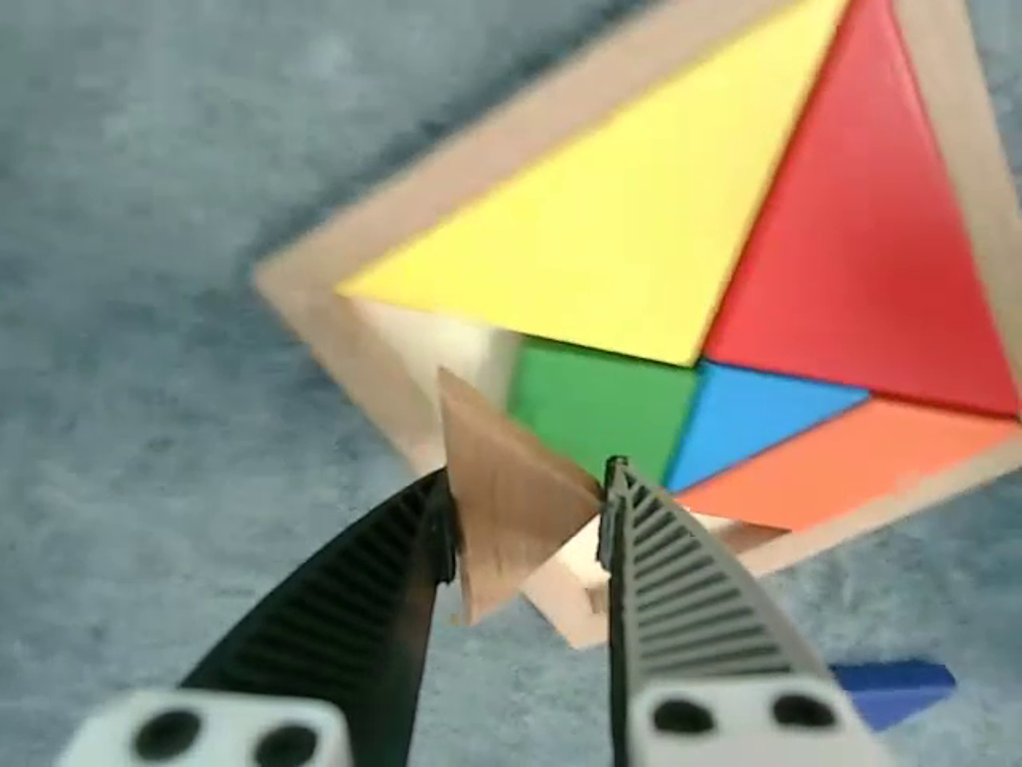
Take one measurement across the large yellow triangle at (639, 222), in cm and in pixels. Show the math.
Actual span ~ 4.2 cm
Edge pixels: (585, 134), (706, 329)
Span in the image = sqrt((706 - 585)**2 + (329 - 134)**2) = 229 px
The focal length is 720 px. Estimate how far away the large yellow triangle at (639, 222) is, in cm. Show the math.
Distance = focal length * actual span / span in the image = 720 * 4.2 / 229 = 13.2 cm
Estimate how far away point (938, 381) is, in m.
0.140
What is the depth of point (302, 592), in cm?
9.4
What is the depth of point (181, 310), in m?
0.148
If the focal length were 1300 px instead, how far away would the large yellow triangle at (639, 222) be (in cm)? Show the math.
Distance = focal length * actual span / span in the image = 1300 * 4.2 / 229 = 23.8 cm
